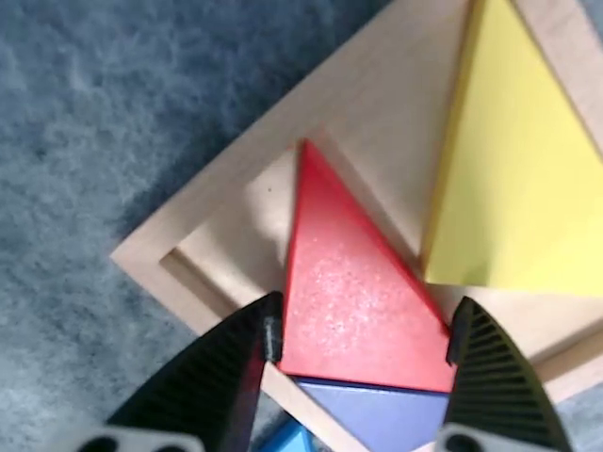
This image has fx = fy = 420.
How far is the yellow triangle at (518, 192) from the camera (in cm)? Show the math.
Actual span ≈ 6.2 cm
Edges: (511, 288), (531, 39)
Apparent span = √((531 - 511)² + (288 - 39)²) = 250 px
Distance from the camera = focal length × actual span / apparent span = 420 × 6.2 / 250 = 10.4 cm
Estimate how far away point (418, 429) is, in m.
0.140
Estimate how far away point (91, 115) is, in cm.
10.6
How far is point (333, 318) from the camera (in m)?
0.123
